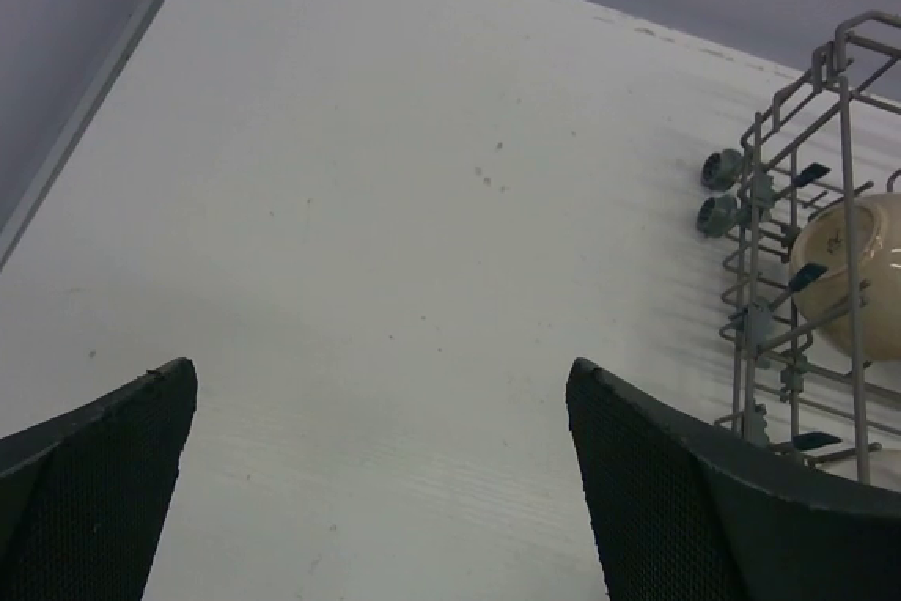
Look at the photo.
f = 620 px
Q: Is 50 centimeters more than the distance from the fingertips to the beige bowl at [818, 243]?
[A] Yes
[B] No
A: A
